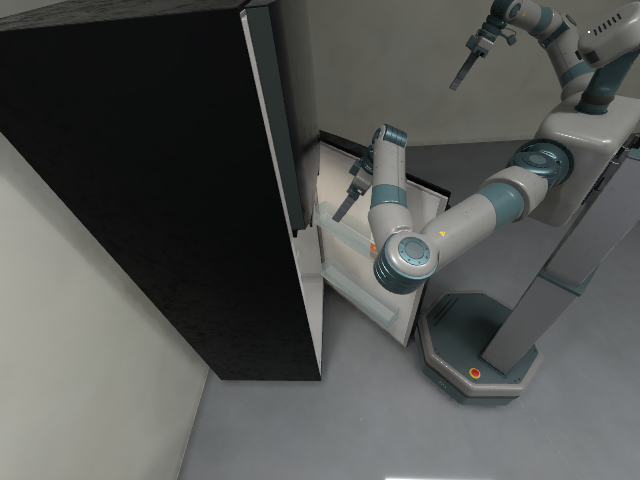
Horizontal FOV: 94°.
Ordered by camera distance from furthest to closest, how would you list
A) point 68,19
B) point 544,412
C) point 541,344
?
point 541,344 → point 544,412 → point 68,19

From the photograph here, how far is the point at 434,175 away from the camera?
296.8cm

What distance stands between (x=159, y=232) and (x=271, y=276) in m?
0.356

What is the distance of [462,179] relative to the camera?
9.467ft

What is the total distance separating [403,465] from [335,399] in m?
0.425

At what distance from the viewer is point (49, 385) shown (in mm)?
847

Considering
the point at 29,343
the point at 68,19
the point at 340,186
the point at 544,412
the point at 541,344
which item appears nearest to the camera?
the point at 68,19

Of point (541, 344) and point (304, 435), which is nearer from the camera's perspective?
point (304, 435)

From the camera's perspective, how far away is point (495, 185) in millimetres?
661

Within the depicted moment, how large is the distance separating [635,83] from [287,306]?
156.40 inches

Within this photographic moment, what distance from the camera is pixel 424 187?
1009 millimetres

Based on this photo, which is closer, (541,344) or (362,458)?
(362,458)

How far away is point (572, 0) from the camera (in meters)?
2.427

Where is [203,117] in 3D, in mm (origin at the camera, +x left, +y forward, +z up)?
(237, 608, 249)

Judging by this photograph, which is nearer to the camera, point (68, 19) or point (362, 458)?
point (68, 19)

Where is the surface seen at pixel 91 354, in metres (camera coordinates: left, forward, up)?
(0.755, 0.988, -0.378)

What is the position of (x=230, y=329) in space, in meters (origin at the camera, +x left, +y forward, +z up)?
(0.379, 1.266, -0.379)

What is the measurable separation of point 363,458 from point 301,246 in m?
1.130

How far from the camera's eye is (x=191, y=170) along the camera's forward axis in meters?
0.701

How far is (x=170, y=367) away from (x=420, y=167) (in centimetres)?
276.6

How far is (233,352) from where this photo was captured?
1.434 metres

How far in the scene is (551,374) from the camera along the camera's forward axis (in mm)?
1622

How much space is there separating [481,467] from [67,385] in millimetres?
1689
